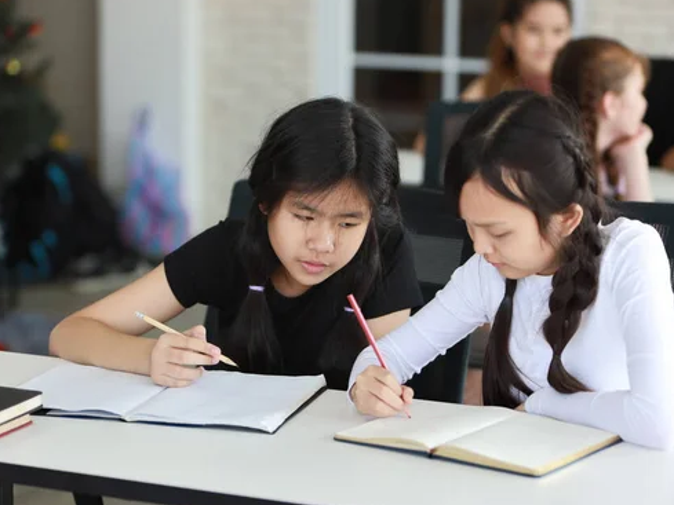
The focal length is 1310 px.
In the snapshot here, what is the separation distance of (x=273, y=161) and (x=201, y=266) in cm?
24

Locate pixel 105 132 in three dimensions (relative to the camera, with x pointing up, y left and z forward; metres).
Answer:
(0.52, 1.00, 5.67)

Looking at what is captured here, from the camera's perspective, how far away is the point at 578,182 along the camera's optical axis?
5.72ft

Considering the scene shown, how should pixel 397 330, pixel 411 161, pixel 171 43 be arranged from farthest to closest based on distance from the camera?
pixel 171 43 → pixel 411 161 → pixel 397 330

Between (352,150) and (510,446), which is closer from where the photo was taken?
(510,446)

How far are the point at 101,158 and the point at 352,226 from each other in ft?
12.7

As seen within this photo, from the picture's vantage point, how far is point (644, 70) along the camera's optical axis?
3363 mm

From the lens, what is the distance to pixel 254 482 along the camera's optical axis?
4.89ft

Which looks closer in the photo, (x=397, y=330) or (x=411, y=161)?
(x=397, y=330)

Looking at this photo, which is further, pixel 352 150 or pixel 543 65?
pixel 543 65

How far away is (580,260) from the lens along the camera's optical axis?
176 cm

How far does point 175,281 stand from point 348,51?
3495 mm

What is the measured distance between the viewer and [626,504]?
56.5 inches

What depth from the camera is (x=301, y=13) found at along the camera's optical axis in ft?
18.0

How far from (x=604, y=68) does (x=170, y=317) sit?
1.45m

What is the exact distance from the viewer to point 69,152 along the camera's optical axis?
5639mm

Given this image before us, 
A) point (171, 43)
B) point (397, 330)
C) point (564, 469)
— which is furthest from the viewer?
point (171, 43)

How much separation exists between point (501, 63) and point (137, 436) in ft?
9.04

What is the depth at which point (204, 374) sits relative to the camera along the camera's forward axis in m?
1.90

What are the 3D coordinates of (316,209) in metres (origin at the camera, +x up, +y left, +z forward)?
(0.06, 0.03, 1.97)

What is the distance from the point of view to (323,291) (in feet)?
7.03

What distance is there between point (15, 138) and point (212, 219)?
115 cm

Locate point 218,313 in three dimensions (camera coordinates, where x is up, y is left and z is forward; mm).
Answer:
(-102, 199, 2195)
